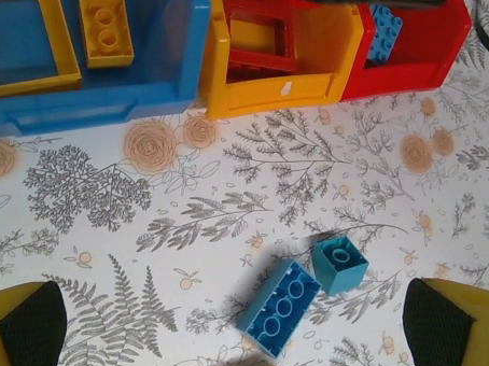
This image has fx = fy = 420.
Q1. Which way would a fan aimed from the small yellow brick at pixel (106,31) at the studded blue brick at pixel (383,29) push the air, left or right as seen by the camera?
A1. right

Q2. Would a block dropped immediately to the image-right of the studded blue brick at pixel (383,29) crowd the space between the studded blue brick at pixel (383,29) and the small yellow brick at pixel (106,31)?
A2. no

